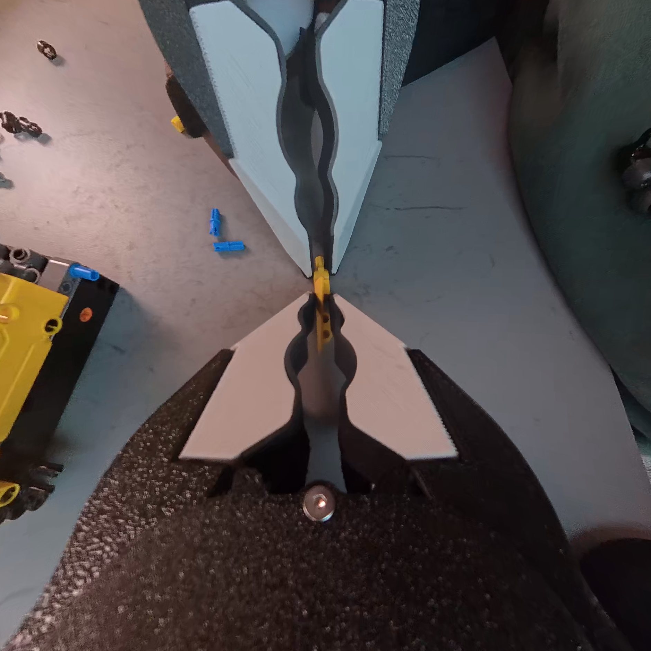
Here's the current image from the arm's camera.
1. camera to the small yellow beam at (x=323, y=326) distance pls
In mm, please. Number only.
147
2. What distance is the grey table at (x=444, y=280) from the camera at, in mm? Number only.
164
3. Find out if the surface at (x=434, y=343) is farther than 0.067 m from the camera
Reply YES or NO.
YES
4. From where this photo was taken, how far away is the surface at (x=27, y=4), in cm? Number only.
18
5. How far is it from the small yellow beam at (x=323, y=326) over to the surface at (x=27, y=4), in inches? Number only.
11
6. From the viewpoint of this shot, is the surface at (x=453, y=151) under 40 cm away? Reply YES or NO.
YES
